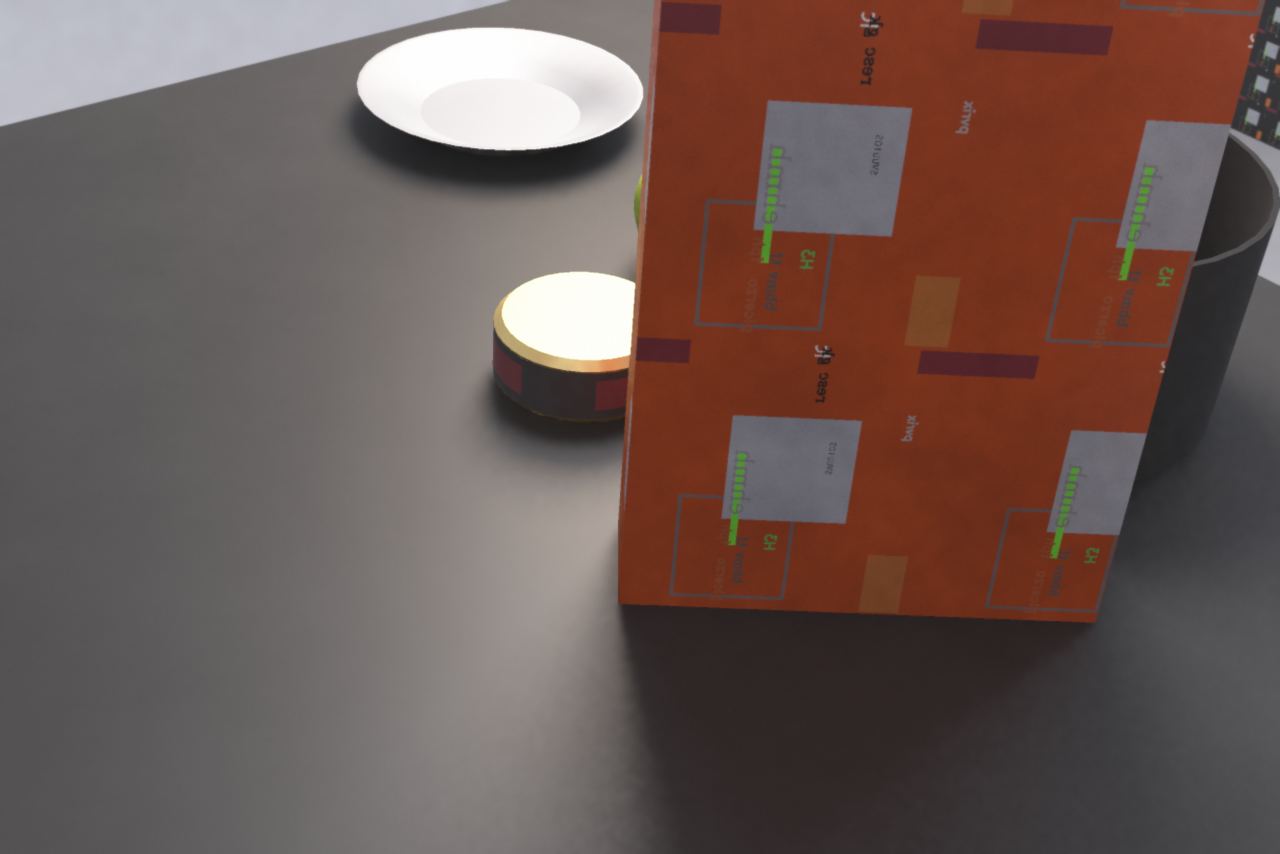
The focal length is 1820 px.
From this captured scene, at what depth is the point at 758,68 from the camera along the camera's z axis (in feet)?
1.970

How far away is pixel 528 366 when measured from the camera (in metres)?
0.824

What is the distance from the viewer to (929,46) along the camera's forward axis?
0.597 m

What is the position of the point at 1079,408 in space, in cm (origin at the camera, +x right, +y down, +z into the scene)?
(16.5, -0.7, 68.1)

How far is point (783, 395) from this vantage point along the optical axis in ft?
2.218

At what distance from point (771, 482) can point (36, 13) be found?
2.804 meters

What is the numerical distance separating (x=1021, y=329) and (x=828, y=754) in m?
0.172

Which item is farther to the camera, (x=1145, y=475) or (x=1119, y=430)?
(x=1145, y=475)

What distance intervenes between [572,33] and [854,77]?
62.6 cm

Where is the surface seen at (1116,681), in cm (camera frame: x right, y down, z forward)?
(18.8, 10.0, 71.6)

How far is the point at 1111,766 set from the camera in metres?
0.677

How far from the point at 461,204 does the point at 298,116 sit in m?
0.143

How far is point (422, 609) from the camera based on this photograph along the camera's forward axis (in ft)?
2.380

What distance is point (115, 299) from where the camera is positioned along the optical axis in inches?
35.40

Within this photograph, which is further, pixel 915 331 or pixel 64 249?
pixel 64 249

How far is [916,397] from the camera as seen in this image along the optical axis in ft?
2.222

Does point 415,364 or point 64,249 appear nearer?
point 415,364

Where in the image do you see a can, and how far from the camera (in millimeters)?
[566,346], 825 millimeters
